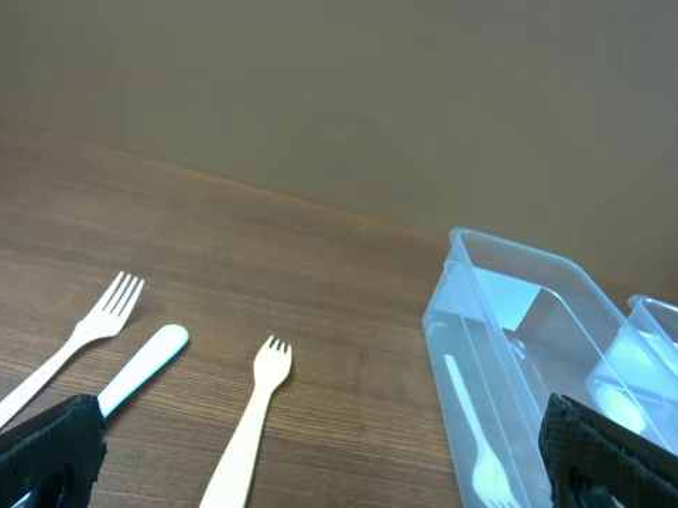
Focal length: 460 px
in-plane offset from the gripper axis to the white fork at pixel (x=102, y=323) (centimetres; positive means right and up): [-15.9, -11.7]
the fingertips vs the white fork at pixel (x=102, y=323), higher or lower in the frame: lower
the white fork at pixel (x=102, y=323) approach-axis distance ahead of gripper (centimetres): 20.3
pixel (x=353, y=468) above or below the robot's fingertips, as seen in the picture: below
